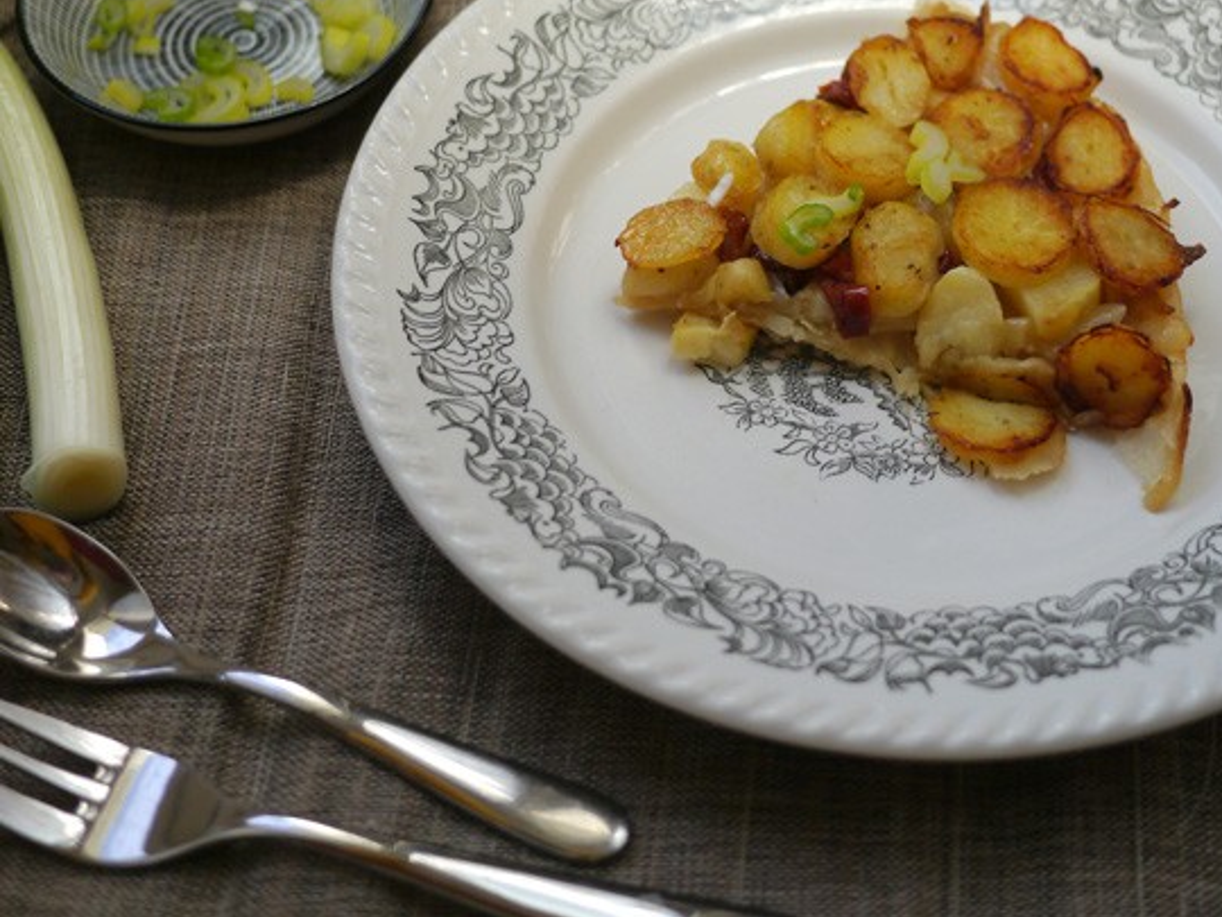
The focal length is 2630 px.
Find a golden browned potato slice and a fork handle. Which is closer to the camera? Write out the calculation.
Golden browned potato slice: pixel (999, 433), depth ≈ 51.6 cm
Fork handle: pixel (598, 915), depth ≈ 46.7 cm
Compare the depths: 46.7 < 51.6
Closer: fork handle
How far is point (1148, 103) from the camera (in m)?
0.59
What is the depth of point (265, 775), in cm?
49.6
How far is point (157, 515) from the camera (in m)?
0.54
